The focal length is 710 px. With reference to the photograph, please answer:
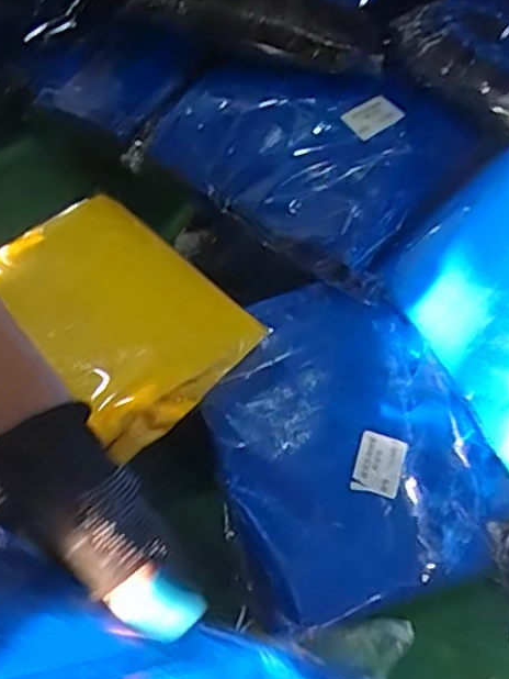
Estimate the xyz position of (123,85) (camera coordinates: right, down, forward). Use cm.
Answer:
(-12.4, -23.9, 66.0)

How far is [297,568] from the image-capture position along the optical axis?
464mm

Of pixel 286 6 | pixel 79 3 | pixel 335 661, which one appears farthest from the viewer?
pixel 79 3

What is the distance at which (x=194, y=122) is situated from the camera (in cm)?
58.5

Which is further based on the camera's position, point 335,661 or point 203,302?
point 203,302

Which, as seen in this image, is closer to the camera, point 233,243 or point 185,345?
point 185,345

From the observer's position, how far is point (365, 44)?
52.9 centimetres

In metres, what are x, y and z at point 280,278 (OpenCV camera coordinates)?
(0.020, -0.048, 0.558)

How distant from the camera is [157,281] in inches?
19.94

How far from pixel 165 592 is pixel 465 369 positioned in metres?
0.256

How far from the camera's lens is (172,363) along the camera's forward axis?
0.473m

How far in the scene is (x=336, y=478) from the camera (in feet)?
1.583

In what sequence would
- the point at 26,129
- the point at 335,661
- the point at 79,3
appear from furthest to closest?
1. the point at 26,129
2. the point at 79,3
3. the point at 335,661

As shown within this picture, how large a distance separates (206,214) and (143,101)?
14.2 centimetres

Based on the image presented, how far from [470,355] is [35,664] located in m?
0.308

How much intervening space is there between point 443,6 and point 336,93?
0.109 m

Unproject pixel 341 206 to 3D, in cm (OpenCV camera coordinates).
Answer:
(6.4, -9.9, 53.2)

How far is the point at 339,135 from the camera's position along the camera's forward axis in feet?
1.799

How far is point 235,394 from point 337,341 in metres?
0.083

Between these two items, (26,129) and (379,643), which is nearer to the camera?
(379,643)

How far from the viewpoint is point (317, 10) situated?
0.552 m

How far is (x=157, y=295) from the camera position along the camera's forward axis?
0.498 m

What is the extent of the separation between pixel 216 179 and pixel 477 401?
0.872 ft
